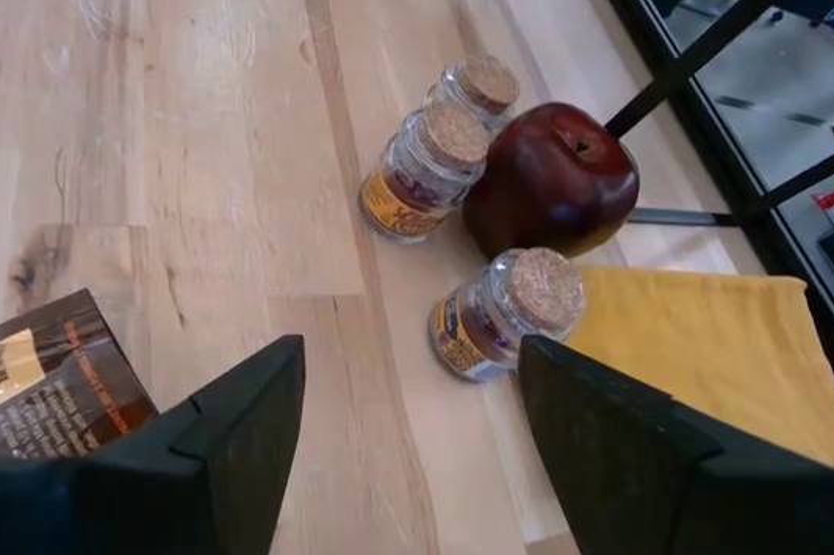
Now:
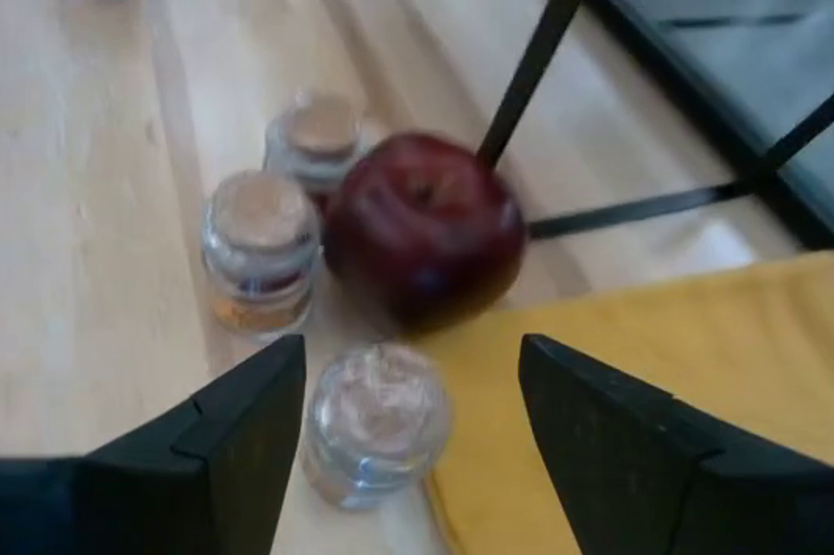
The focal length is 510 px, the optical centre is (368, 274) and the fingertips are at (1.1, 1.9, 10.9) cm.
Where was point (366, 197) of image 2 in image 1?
[528, 143]
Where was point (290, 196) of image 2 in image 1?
[477, 127]
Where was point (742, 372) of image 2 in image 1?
[726, 350]
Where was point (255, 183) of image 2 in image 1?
[453, 111]
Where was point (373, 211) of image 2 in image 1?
[532, 154]
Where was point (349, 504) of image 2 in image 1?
[470, 374]
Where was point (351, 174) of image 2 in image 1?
[514, 122]
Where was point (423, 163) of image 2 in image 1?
[573, 127]
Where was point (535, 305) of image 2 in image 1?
[594, 266]
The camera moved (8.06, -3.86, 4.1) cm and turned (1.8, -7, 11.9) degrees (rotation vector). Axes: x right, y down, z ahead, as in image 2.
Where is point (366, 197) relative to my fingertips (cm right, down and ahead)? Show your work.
In image 1: (528, 143)
Lens distortion: small
With the camera's turn undone = (528, 143) rotated by (-1.8, 7, -11.9) degrees = (567, 117)
Parallax in x = 567 - 366 = 201 px
Pixels from centre = 567 - 368 = 199 px
Depth = (focal length * move right - pixels from centre * move ahead) / parallax = (510 * 8.06 - 199 * 4.1) / 201 = (4110.6 - 815.9) / 201 = 3294.7 / 201 = 16.4 cm
Right of the camera = (x - centre x) * depth / focal length = (366 - 368) * 16.4 / 510 = -0.1 cm
Down from the camera = (y - centre y) * depth / focal length = (197 - 274) * 16.4 / 510 = -2.5 cm
Offset = (right, down, depth) - fingertips = (-0.1, -2.5, 16.4) - (1.1, 1.9, 10.9) = (-1.2, -4.4, 5.5) cm
Between the fingers? no
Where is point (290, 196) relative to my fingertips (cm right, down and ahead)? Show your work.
In image 1: (477, 127)
Lens distortion: small
With the camera's turn undone = (477, 127) rotated by (-1.8, 7, -11.9) degrees = (510, 114)
Parallax in x = 510 - 290 = 220 px
Pixels from centre = 510 - 368 = 142 px
Depth = (focal length * move right - pixels from centre * move ahead) / parallax = (510 * 8.06 - 142 * 4.1) / 220 = (4110.6 - 582.2) / 220 = 3528.4 / 220 = 16.0 cm
Right of the camera = (x - centre x) * depth / focal length = (290 - 368) * 16.0 / 510 = -2.4 cm
Down from the camera = (y - centre y) * depth / focal length = (196 - 274) * 16.0 / 510 = -2.4 cm
Offset = (right, down, depth) - fingertips = (-2.4, -2.4, 16.0) - (1.1, 1.9, 10.9) = (-3.5, -4.3, 5.1) cm
Between the fingers? no
